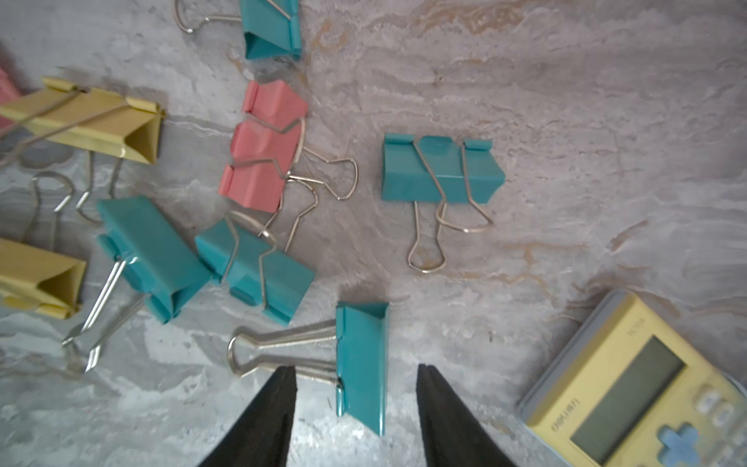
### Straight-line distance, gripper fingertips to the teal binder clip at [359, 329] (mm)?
25

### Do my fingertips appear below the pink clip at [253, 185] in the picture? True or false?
true

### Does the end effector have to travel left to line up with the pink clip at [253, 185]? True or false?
true

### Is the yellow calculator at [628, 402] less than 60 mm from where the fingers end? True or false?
false

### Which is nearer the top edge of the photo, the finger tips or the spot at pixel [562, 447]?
the finger tips

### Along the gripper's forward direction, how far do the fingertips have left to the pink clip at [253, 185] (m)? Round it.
0.05

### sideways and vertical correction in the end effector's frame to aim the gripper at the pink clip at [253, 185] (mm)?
left: 46; up: 54

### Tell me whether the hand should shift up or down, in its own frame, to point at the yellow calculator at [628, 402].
down

